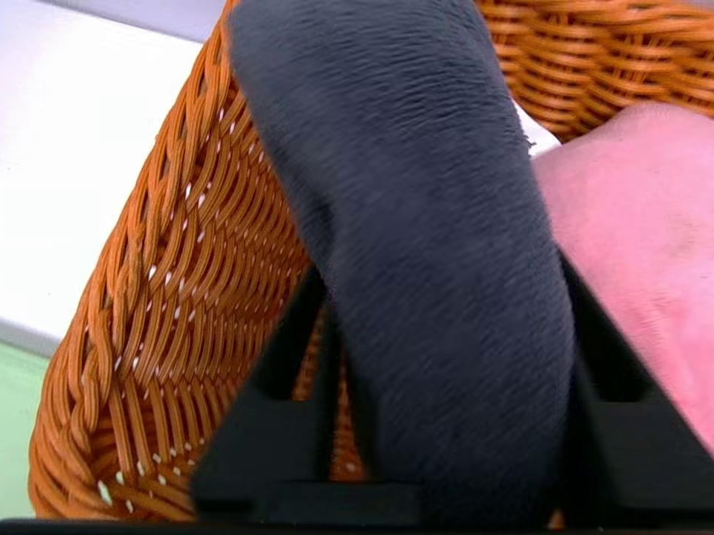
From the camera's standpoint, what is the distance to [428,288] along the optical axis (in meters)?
0.08

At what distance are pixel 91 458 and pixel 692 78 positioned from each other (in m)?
0.21

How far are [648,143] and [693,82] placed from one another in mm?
44

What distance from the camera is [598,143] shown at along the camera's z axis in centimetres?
13.7

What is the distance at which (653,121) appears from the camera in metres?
0.14

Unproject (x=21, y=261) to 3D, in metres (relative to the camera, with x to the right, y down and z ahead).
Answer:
(-0.153, -0.002, 0.231)

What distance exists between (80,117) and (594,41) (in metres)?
0.24

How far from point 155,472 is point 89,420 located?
2.2 centimetres

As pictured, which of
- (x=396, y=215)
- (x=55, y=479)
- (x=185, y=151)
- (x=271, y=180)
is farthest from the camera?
(x=271, y=180)

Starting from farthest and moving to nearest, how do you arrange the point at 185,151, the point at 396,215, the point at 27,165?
the point at 27,165 > the point at 185,151 > the point at 396,215

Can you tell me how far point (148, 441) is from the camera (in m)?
0.13

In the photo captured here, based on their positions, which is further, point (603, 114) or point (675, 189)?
point (603, 114)

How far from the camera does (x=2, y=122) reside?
0.836 feet

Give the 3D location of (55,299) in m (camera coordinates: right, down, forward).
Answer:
(-0.134, 0.014, 0.224)

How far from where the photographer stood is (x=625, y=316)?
11.0 cm

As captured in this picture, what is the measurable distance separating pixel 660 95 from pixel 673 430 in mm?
132

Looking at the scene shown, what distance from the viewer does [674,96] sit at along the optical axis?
16.1 centimetres

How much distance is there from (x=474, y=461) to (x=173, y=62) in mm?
255

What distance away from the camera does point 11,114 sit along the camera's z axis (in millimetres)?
256

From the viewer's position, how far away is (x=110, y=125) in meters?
0.25

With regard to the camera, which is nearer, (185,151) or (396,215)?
(396,215)

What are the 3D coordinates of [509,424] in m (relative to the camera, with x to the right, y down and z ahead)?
(0.026, 0.027, 0.080)

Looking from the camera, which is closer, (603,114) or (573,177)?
(573,177)
